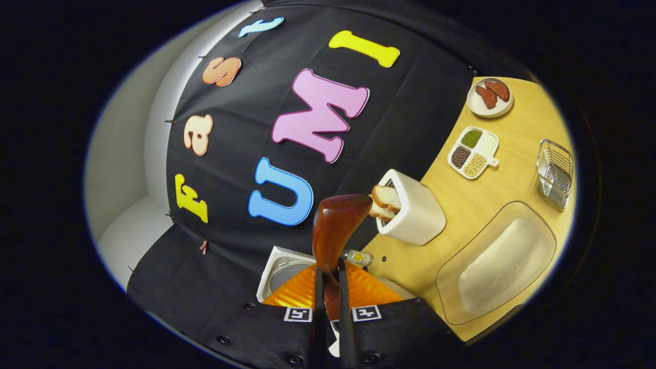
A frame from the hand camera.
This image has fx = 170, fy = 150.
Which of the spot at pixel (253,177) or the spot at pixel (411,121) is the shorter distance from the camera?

the spot at pixel (411,121)

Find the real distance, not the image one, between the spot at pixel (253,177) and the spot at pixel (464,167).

31.4 inches

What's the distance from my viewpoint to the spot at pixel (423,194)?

16.3 inches

